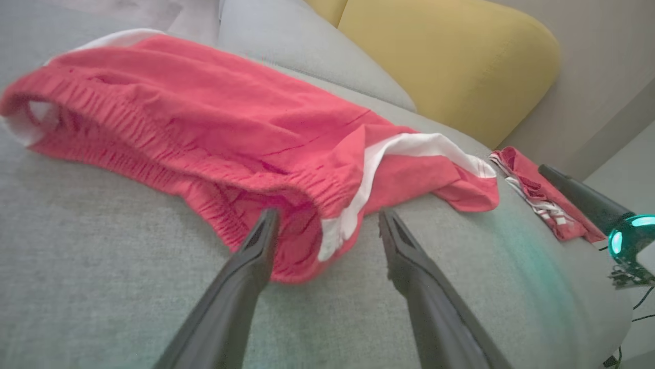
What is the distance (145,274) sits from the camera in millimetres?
110

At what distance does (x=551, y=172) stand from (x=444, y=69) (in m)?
0.631

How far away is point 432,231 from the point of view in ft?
0.720

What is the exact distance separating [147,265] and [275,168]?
85 millimetres

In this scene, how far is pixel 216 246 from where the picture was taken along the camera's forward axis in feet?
0.431

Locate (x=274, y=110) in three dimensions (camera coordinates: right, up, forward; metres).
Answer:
(-0.040, 0.063, 0.185)

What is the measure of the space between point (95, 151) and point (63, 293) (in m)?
0.076

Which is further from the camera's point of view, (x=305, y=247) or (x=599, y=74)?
(x=599, y=74)

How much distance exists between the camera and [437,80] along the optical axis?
75.8 cm

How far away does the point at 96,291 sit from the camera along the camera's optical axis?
0.098 meters

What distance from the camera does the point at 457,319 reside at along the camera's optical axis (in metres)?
0.061

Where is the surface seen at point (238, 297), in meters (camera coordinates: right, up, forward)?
(-0.024, -0.027, 0.067)

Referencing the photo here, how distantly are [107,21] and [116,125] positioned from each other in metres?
0.263

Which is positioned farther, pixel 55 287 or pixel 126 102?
pixel 126 102

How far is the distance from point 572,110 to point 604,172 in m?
0.307

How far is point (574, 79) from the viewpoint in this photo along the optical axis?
736 mm

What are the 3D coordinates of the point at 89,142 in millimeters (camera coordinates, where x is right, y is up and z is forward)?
(-129, 29, 130)

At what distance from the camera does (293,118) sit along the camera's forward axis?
7.24 inches

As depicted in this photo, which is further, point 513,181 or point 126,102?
point 513,181

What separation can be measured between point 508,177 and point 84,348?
0.526 metres

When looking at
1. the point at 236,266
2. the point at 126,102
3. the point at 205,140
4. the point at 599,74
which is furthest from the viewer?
the point at 599,74

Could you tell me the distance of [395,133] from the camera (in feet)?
0.748

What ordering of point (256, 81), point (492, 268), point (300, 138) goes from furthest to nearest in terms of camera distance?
point (492, 268) → point (256, 81) → point (300, 138)
